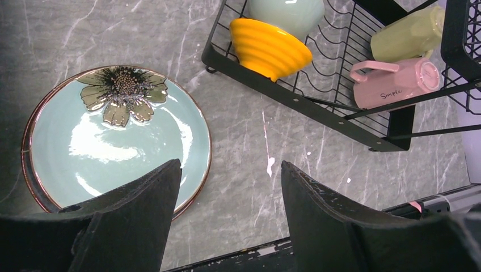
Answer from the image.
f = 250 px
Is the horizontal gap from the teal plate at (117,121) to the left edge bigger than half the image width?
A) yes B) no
B) no
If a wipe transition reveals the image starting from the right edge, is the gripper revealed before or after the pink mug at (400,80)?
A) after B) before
A) after
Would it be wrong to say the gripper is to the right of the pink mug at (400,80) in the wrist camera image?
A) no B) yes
B) yes
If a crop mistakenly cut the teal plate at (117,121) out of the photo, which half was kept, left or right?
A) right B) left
A) right
